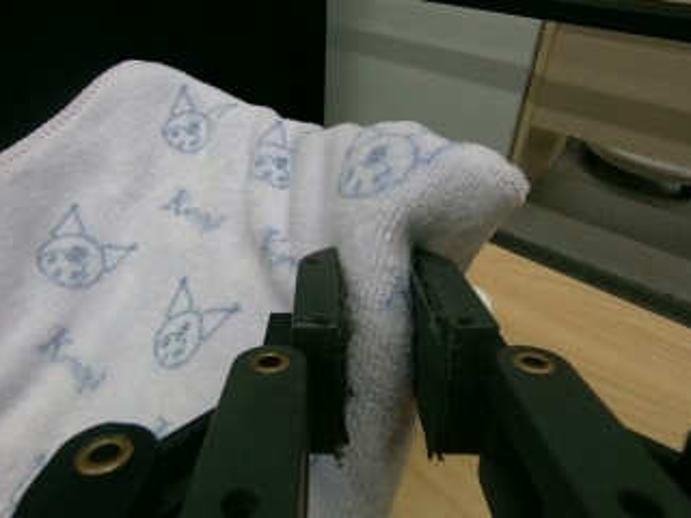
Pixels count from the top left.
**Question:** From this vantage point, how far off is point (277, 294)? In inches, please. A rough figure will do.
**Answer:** 4 inches.

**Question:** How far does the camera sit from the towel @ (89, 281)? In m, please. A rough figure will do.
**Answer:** 0.13 metres.

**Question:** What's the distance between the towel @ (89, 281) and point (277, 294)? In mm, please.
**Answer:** 59 millimetres.

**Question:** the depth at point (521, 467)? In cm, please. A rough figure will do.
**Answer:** 7 centimetres.

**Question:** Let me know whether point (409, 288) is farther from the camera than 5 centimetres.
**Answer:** Yep.

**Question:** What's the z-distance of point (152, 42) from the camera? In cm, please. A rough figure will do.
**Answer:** 96 centimetres.

